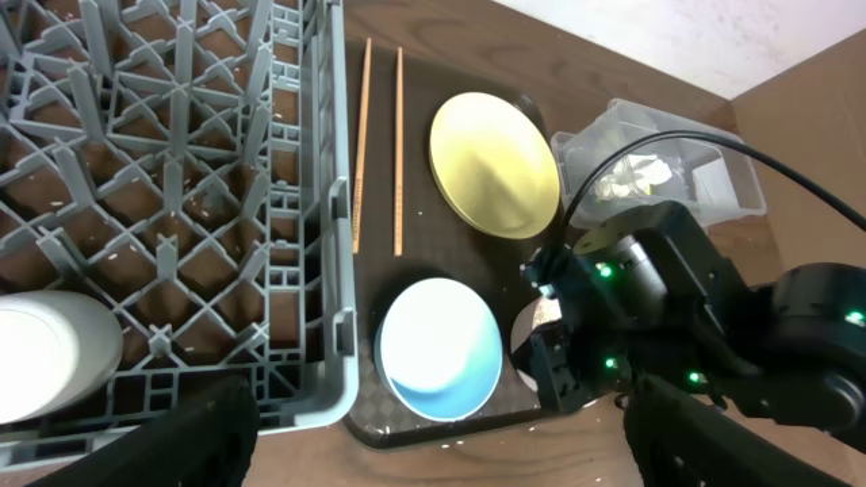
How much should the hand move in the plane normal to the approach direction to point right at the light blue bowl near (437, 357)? right: 0.2 centimetres, then down: 20.7 centimetres
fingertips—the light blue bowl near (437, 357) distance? about 32.8 centimetres
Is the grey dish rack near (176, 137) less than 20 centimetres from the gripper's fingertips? no
